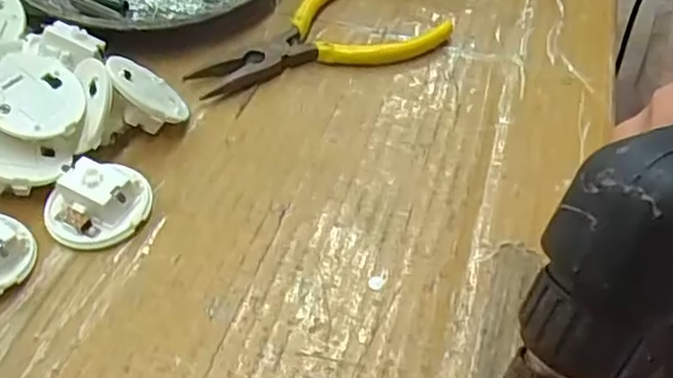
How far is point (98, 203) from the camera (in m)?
0.231
